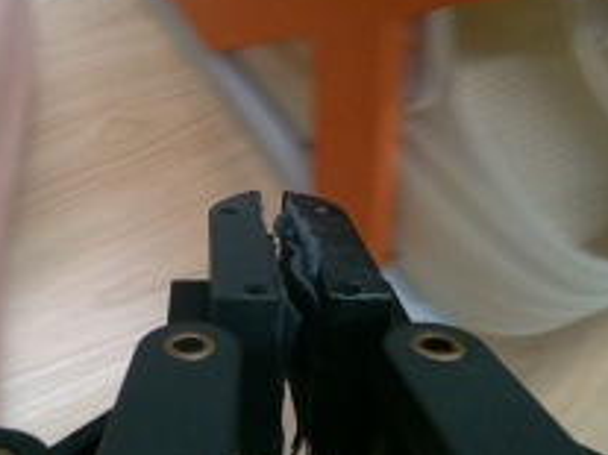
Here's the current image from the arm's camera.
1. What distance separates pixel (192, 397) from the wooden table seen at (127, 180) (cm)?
About 17.3 centimeters apart.
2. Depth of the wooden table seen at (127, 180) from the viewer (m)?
0.224 meters from the camera.
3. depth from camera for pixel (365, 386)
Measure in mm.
The depth is 84 millimeters.
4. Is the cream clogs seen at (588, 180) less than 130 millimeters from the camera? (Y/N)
N
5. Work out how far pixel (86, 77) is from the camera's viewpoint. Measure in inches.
It's about 9.4 inches away.
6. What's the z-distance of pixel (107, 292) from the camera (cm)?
20.2 centimeters from the camera.
